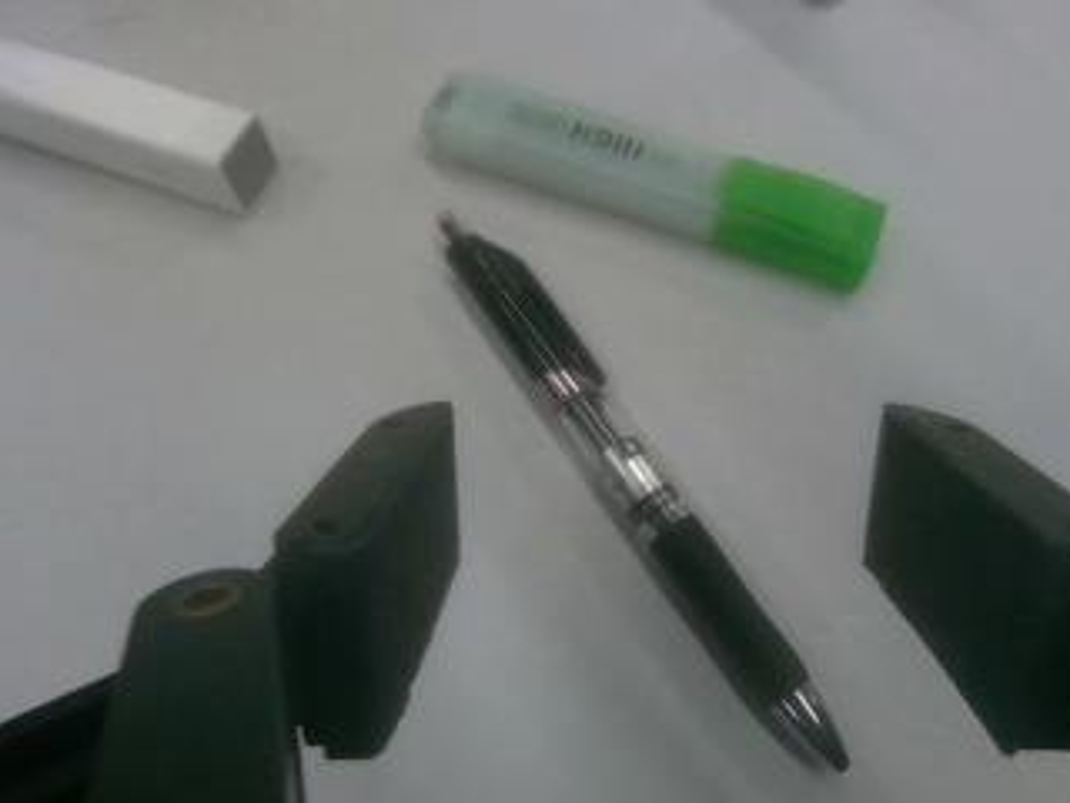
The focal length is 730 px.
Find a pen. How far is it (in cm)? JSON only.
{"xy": [757, 660], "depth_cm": 14.1}
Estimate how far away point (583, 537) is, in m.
0.159
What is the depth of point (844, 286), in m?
0.182
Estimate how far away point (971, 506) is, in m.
0.078
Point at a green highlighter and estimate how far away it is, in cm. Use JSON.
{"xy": [777, 215], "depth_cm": 17.8}
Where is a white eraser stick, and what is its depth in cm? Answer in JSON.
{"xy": [158, 135], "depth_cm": 17.5}
